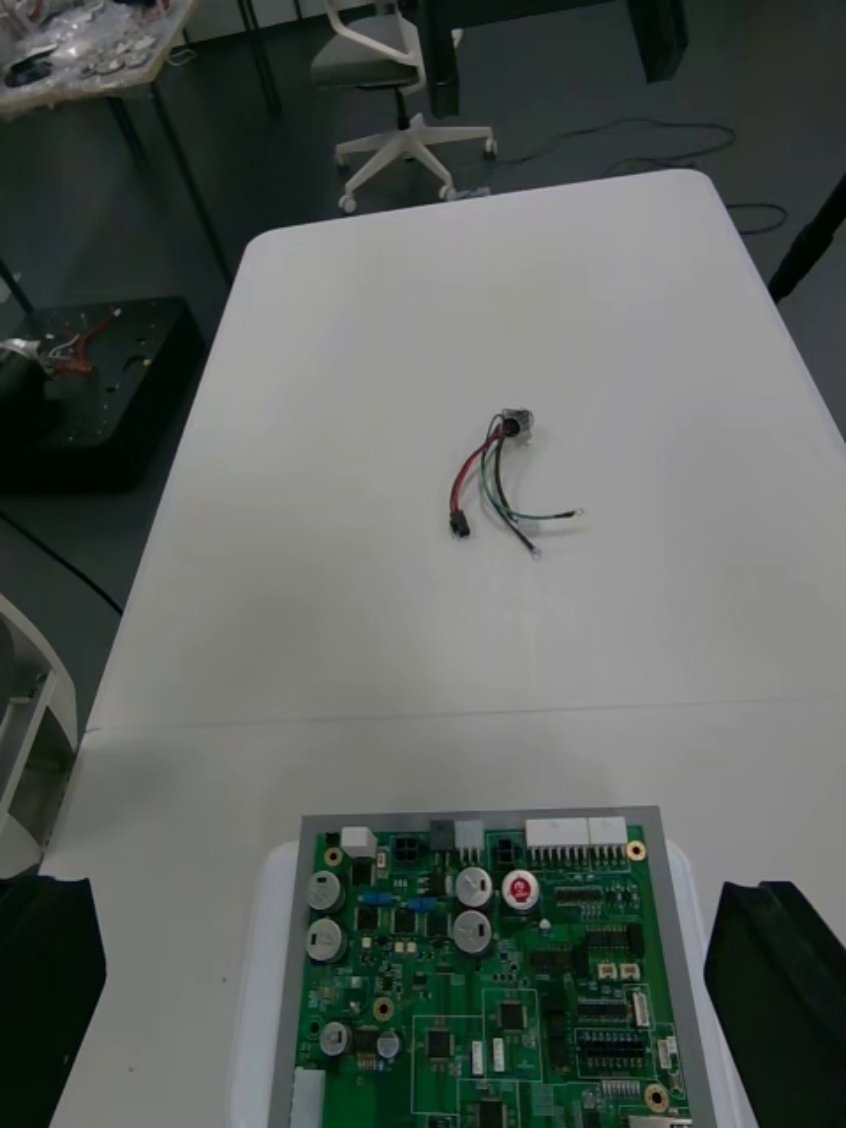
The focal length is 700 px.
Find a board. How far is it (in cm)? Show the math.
Position in the image: (554, 984)
Edges: (305, 972), (665, 972)
Apparent span = 665 - 305 = 360 px
Real span: about 17.0 cm
Distance from the camera = focal length * real span / apparent span = 700 * 17.0 / 360 = 33.1 cm
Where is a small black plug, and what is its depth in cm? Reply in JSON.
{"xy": [459, 526], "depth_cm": 67.9}
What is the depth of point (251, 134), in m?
3.30
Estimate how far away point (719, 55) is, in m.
3.08
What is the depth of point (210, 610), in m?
0.68
